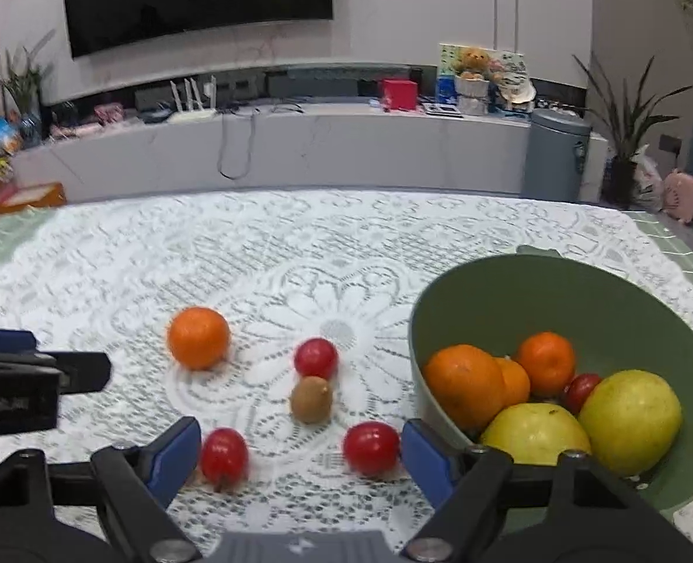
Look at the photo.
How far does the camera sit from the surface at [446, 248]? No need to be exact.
Roughly 468 mm from the viewpoint.
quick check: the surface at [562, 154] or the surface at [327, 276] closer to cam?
the surface at [327, 276]
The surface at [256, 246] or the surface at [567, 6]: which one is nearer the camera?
Going with the surface at [256, 246].
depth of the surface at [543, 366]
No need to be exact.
Estimated at 262 mm.
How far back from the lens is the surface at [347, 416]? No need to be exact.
Looks like 271 mm.
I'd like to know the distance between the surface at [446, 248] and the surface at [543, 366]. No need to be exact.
Estimated: 226 mm.
